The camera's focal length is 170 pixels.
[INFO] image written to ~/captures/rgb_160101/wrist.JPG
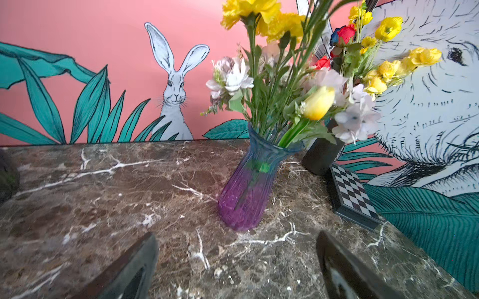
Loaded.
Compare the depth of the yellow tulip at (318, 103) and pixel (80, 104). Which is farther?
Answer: pixel (80, 104)
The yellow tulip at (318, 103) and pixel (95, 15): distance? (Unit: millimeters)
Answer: 454 mm
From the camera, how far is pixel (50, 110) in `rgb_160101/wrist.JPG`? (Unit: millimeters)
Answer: 384 mm
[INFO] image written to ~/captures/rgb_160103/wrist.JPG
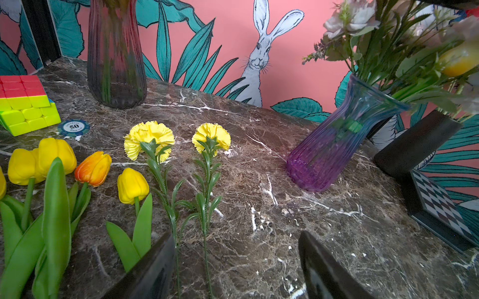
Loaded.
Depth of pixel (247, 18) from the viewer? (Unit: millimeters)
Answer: 462 mm
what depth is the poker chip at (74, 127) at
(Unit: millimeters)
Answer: 278 mm
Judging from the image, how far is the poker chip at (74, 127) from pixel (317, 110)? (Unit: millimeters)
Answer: 764 mm
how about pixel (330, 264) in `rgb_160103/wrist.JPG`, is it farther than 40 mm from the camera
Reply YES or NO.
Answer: YES
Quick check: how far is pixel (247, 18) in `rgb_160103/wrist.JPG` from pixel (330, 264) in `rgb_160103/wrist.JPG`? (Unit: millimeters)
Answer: 543 mm
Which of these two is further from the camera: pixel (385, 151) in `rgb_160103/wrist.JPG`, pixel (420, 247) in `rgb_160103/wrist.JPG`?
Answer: pixel (385, 151) in `rgb_160103/wrist.JPG`
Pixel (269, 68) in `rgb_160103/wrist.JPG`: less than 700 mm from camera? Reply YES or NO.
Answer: YES
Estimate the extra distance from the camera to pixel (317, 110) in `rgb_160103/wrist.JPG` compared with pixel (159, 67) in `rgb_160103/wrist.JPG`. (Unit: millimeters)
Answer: 219 mm
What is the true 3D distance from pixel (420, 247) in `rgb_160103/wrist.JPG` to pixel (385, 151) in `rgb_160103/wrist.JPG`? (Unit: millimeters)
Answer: 308 mm
